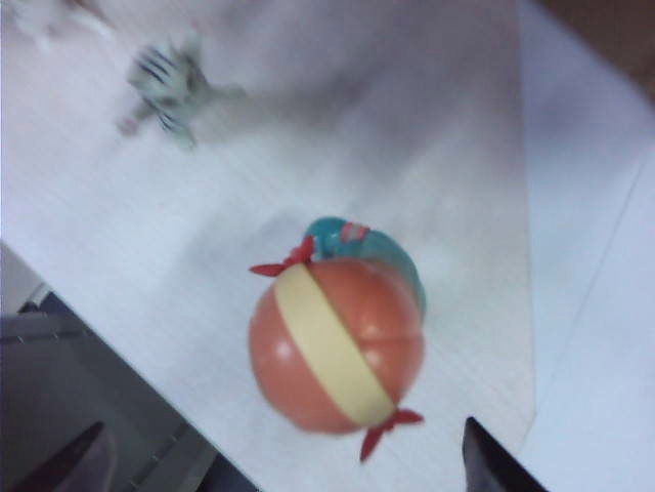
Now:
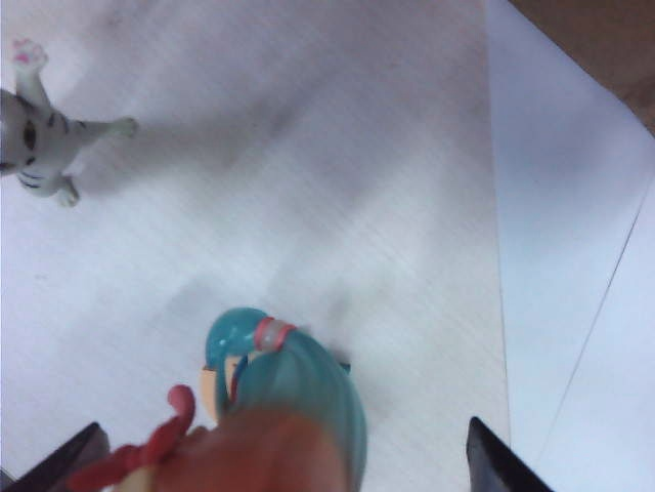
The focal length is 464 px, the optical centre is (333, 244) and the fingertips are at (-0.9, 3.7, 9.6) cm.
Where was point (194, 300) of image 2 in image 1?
[281, 227]
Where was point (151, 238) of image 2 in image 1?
[250, 178]
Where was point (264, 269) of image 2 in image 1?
[336, 204]
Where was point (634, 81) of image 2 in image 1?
[637, 61]
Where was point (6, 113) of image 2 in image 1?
[178, 64]
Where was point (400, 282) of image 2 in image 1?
[446, 219]
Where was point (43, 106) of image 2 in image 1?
[197, 65]
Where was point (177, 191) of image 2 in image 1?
[272, 142]
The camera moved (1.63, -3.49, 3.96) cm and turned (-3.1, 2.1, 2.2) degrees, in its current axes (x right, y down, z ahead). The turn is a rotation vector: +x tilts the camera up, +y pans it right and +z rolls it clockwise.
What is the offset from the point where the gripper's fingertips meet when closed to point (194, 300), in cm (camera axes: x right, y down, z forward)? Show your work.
Match in image 1: (281, 227)
Lens distortion: small
With the camera's turn undone = (281, 227) rotated by (3.1, -2.1, -2.2) degrees = (262, 204)
Parallax in y = 204 - 300 = -96 px
Pixels from centre = 204 - 244 = -40 px
Depth = (focal length · move down - pixels from centre · move ahead) / parallax = (464 · (-3.49) - (-40) · 3.96) / (-96) = (-1619.36 - (-158.4)) / (-96) = -1460.96 / (-96) = 15.2 cm
Right of the camera = (x - centre x) · depth / focal length = (194 - 333) · 15.2 / 464 = -4.6 cm
Down from the camera = (y - centre y) · depth / focal length = (300 - 244) · 15.2 / 464 = 1.8 cm
From the fingertips = (right, down, depth) - fingertips = (-4.6, 1.8, 15.2) - (-0.9, 3.7, 9.6) = (-3.7, -1.9, 5.6) cm
Would the fingertips close on that exact spot? no
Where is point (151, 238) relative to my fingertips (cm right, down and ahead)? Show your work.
Match in image 1: (250, 178)
Lens distortion: small
With the camera's turn undone = (250, 178) rotated by (3.1, -2.1, -2.2) degrees = (228, 155)
Parallax in y = 155 - 238 = -83 px
Pixels from centre = 155 - 244 = -89 px
Depth = (focal length · move down - pixels from centre · move ahead) / parallax = (464 · (-3.49) - (-89) · 3.96) / (-83) = (-1619.36 - (-352.44)) / (-83) = -1266.92 / (-83) = 15.3 cm
Right of the camera = (x - centre x) · depth / focal length = (151 - 333) · 15.3 / 464 = -6.0 cm
Down from the camera = (y - centre y) · depth / focal length = (238 - 244) · 15.3 / 464 = -0.2 cm
From the fingertips = (right, down, depth) - fingertips = (-6.0, -0.2, 15.3) - (-0.9, 3.7, 9.6) = (-5.1, -3.9, 5.7) cm
Would the fingertips close on that exact spot? no
